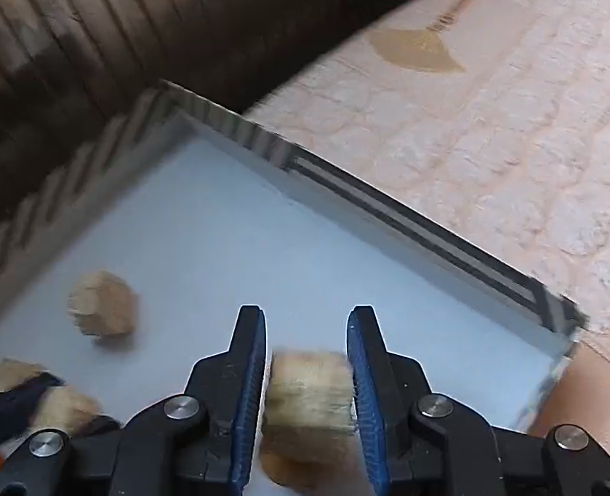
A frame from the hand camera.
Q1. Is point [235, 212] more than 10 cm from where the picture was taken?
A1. yes

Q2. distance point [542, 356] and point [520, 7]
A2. 24.4 cm

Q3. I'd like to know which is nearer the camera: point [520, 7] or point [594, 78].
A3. point [594, 78]

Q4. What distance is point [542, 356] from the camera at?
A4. 14.1 cm

